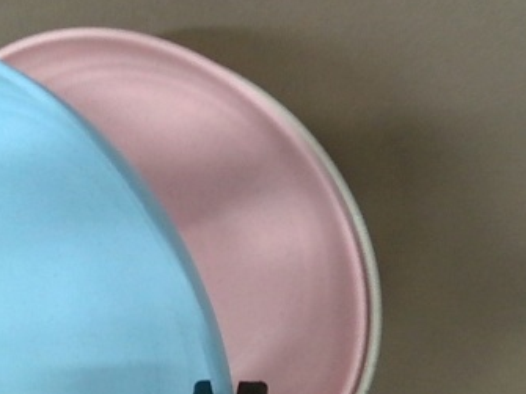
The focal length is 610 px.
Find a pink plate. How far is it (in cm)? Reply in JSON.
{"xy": [253, 239], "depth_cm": 23.5}
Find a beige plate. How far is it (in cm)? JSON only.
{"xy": [374, 335], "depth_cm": 22.2}
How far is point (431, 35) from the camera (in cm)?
21.6
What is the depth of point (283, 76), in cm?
23.5
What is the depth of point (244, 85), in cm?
22.4
